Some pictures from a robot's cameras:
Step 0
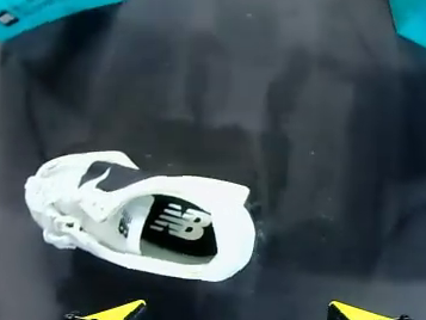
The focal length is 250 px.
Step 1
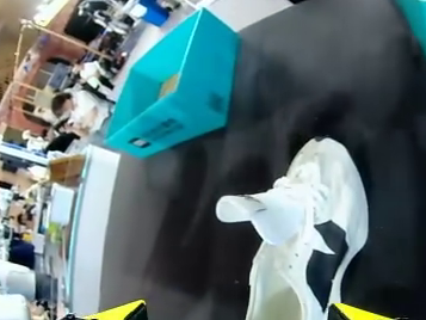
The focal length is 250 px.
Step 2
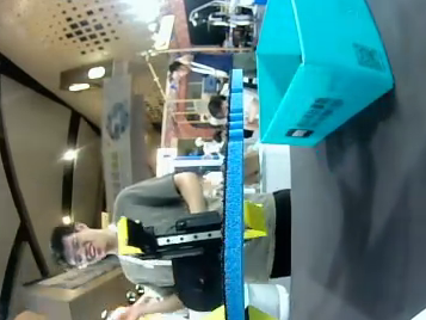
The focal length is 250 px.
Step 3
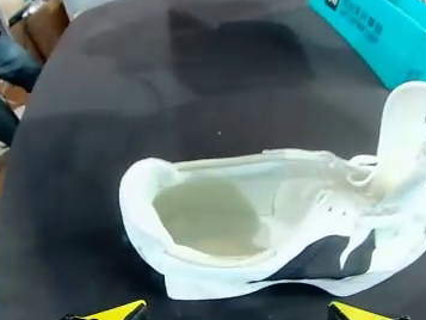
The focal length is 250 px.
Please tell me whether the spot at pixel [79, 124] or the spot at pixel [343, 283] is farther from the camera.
From the camera's viewpoint, the farther of the spot at pixel [79, 124] and the spot at pixel [343, 283] is the spot at pixel [79, 124].
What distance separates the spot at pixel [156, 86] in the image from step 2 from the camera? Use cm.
The distance between the camera and the spot at pixel [156, 86] in the image from step 2 comes out to 644.7cm.
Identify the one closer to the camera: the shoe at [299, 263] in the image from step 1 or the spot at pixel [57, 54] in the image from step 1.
When the shoe at [299, 263] in the image from step 1 and the spot at pixel [57, 54] in the image from step 1 are compared by distance to the camera, the closer is the shoe at [299, 263] in the image from step 1.
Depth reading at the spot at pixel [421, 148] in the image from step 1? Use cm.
The range from the camera to the spot at pixel [421, 148] in the image from step 1 is 24.2cm.
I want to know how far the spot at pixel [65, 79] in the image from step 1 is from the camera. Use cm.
The distance between the lens and the spot at pixel [65, 79] in the image from step 1 is 525.7cm.
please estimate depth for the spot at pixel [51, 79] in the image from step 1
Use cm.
As far as I can tell, the spot at pixel [51, 79] in the image from step 1 is 508.5cm from the camera.
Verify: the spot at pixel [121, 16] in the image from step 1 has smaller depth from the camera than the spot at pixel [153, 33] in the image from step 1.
no
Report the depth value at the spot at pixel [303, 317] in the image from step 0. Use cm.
The range from the camera to the spot at pixel [303, 317] in the image from step 0 is 23.9cm.
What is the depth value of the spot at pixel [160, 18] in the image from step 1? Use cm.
From the lens, the spot at pixel [160, 18] in the image from step 1 is about 420.2cm away.
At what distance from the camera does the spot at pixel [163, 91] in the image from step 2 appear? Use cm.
Looking through the camera, the spot at pixel [163, 91] in the image from step 2 is about 646.1cm away.
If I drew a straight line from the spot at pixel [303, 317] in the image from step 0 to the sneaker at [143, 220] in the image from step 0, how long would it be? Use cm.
Going straight from the spot at pixel [303, 317] in the image from step 0 to the sneaker at [143, 220] in the image from step 0 covers 21.6cm.
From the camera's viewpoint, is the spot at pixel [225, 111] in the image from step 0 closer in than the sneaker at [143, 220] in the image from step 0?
no
